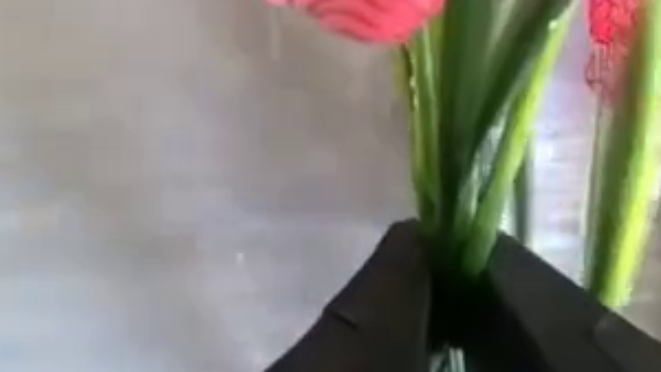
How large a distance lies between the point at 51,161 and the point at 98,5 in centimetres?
2.8

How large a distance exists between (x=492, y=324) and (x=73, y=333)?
82mm

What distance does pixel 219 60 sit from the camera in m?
0.125

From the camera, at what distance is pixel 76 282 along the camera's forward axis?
0.131m

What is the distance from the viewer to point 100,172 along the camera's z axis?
0.127 m

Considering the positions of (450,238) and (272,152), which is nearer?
(450,238)

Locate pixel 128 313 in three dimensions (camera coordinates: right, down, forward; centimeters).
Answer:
(-3.7, 2.3, 13.5)

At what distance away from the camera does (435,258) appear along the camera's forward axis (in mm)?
91

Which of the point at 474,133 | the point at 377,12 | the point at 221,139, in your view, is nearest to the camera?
the point at 377,12

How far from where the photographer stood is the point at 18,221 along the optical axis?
12.7 cm

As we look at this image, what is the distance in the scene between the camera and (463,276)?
0.311ft

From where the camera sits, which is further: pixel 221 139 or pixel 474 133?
pixel 221 139

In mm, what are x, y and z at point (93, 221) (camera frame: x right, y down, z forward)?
(-42, 6, 129)

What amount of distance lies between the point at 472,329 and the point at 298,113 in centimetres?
5.4

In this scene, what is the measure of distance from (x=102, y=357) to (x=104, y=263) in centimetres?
1.9

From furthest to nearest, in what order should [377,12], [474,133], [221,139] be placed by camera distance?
[221,139] > [474,133] > [377,12]

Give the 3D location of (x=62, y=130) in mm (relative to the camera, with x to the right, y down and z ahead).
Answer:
(-46, -10, 124)

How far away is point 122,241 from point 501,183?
71 millimetres

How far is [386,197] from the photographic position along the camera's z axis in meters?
0.136

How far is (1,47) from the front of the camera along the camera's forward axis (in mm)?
119

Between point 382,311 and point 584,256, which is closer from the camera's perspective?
point 382,311

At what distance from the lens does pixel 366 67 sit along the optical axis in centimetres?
12.9

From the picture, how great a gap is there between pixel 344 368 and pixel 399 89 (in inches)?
3.01
